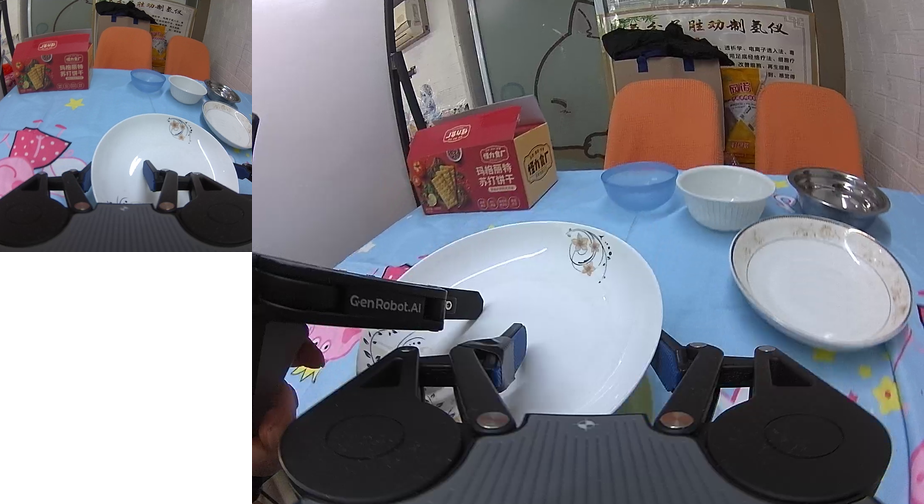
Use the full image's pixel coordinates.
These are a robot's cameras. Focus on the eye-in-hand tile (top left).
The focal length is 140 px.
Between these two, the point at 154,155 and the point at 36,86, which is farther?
the point at 36,86

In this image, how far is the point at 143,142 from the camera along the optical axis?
186mm

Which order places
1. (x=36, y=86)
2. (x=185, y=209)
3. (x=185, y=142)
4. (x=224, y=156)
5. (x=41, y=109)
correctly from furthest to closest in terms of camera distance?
(x=36, y=86) > (x=41, y=109) > (x=185, y=142) > (x=224, y=156) > (x=185, y=209)

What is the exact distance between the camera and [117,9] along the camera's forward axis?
0.867 metres

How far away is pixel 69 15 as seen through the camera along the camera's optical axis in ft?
3.333

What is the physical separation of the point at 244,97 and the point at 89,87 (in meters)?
0.682

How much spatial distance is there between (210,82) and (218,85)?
3.3cm

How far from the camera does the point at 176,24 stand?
1075 millimetres

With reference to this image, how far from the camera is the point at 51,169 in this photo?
0.630ft

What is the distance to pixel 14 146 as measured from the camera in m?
0.211

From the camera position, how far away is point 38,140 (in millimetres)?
224

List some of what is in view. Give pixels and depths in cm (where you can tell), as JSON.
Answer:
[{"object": "white bowl", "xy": [186, 91]}, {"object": "steel bowl", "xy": [222, 93]}, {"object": "blue bowl", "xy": [147, 79]}, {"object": "smaller gold-rimmed plate", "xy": [229, 124], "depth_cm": 32.2}, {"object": "large white plate", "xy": [169, 155], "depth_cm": 18.3}, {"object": "red cracker box", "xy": [52, 71], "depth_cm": 32.7}]

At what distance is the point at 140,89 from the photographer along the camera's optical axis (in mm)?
384

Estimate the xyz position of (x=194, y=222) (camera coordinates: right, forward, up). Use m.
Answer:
(0.028, 0.044, -0.039)

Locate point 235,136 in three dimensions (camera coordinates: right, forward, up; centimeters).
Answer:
(27.8, 28.8, -2.6)

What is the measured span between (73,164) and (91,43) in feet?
1.197

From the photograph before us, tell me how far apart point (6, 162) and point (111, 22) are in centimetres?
116.9

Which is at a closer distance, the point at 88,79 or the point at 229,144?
the point at 229,144
